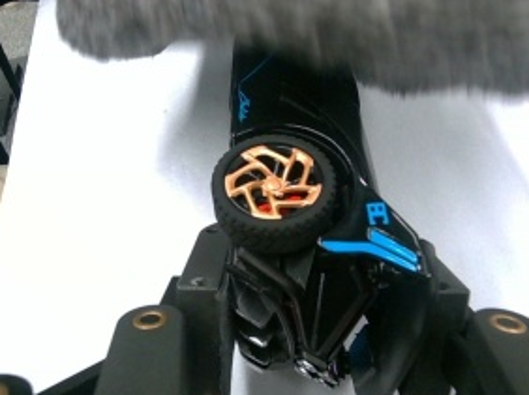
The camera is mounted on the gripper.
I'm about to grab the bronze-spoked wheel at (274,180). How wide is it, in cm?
2.4 centimeters
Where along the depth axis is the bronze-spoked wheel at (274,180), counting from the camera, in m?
0.082 meters
